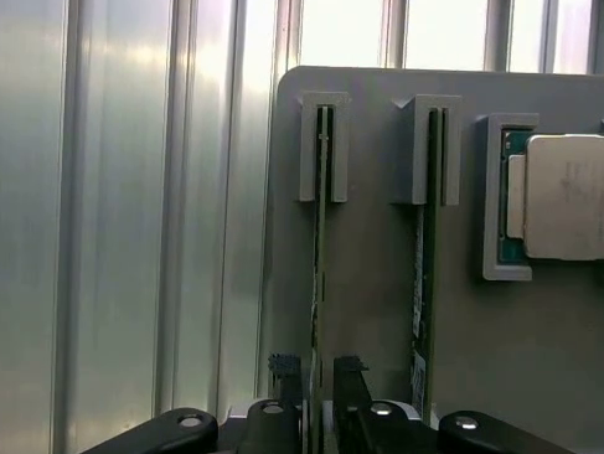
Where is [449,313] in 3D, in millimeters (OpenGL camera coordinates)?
(55, -32, -182)

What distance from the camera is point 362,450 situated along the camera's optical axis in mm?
96

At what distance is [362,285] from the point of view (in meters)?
0.182

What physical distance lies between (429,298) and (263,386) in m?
0.075

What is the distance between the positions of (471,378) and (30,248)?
17.5 cm

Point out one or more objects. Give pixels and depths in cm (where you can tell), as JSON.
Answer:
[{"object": "square processor", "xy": [579, 197], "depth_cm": 16.6}, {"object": "ram", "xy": [321, 237]}]

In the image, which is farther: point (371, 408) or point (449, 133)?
point (449, 133)

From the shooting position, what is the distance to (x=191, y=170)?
0.612 ft

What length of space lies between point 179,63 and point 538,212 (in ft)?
0.468

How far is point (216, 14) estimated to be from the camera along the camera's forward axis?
0.183m

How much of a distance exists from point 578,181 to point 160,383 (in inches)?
6.69

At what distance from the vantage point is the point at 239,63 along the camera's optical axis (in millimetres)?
184

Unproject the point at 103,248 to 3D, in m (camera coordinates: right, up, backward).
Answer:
(-0.076, -0.008, -0.187)

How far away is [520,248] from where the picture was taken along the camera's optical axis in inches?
6.71

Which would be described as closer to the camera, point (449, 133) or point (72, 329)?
point (449, 133)

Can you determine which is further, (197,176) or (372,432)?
(197,176)

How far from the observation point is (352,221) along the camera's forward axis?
0.594 ft

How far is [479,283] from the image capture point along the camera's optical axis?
0.596 ft
